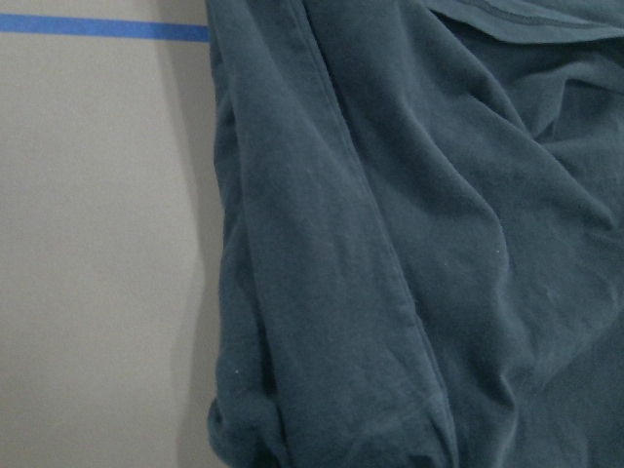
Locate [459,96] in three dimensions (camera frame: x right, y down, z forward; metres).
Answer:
(0.076, -0.073, 0.234)

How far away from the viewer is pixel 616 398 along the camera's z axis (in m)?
0.216

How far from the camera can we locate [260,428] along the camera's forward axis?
0.160 metres

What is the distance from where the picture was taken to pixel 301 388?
157 millimetres

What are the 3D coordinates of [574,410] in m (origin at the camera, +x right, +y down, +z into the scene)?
(0.121, 0.081, 0.209)

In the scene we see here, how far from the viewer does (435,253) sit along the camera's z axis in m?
0.202

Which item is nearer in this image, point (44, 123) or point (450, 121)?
point (44, 123)

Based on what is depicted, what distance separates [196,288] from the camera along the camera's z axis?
189mm

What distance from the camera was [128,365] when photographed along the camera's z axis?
0.174m

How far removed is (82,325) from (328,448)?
10.3 cm

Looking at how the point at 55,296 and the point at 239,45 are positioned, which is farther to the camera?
the point at 239,45

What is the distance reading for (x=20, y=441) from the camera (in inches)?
6.23

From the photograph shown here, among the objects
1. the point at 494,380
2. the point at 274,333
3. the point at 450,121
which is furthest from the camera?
the point at 450,121

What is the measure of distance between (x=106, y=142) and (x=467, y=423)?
7.68 inches

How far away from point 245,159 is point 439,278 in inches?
3.84

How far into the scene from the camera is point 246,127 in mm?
182

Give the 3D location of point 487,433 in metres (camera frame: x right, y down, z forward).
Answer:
(0.072, 0.081, 0.186)

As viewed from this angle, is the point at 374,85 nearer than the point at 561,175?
Yes

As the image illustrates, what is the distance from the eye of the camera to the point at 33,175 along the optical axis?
0.188m

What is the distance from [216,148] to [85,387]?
110 mm

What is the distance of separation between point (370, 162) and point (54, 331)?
5.80 inches

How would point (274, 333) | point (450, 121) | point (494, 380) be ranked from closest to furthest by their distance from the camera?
1. point (274, 333)
2. point (494, 380)
3. point (450, 121)

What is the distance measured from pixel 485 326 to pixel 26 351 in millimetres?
182
